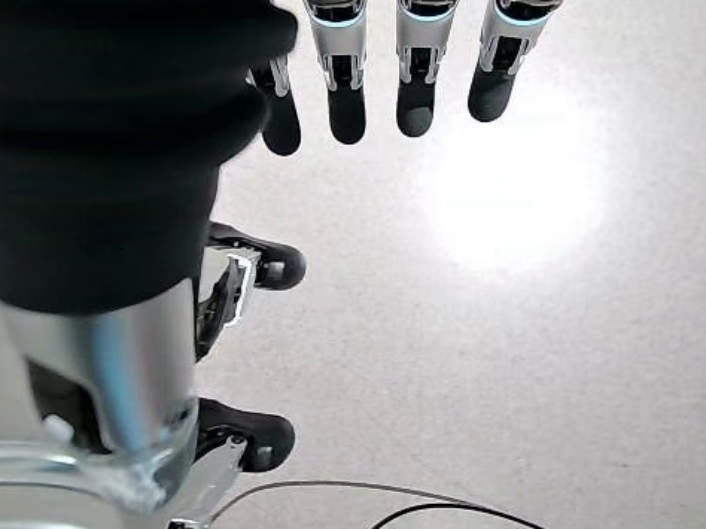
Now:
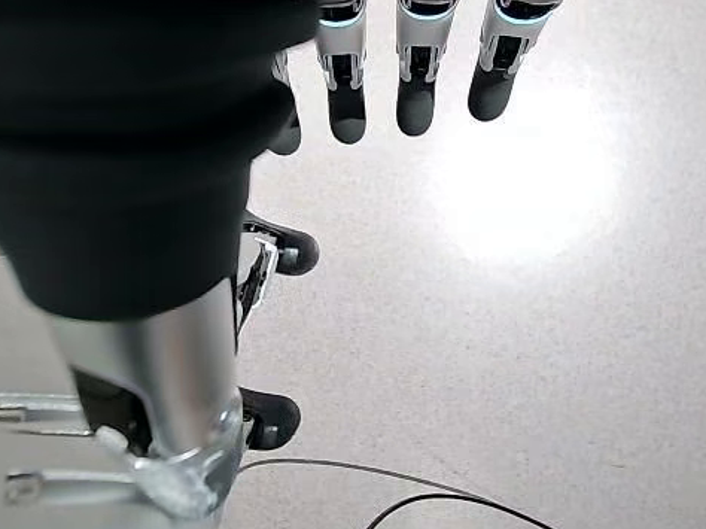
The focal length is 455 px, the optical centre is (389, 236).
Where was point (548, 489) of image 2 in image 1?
[553, 494]
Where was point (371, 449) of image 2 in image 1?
[369, 464]
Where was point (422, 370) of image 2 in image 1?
[416, 379]
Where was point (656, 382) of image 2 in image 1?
[653, 376]
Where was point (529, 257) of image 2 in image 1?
[517, 257]
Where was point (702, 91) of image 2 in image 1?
[676, 83]
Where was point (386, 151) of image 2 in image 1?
[367, 159]
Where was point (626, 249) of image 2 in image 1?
[613, 244]
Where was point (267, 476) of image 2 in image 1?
[264, 500]
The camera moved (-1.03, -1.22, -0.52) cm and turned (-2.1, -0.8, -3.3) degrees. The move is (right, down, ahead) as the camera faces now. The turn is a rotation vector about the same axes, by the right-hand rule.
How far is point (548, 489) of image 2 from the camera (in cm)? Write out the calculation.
Same point in image 1: (553, 494)
Lens distortion: small
Corrected for the turn = (553, 494) rotated by (2.1, 0.8, 3.3) degrees = (542, 483)
Shift in x = 542 - 548 = -6 px, too small to triangulate
Estimated depth ≈ 62.4 cm
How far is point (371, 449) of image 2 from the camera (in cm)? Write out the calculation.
Same point in image 1: (369, 464)
Lens distortion: small
Corrected for the turn = (369, 464) rotated by (2.1, 0.8, 3.3) degrees = (363, 442)
Shift in x = 363 - 371 = -8 px, too small to triangulate
Estimated depth ≈ 61.1 cm
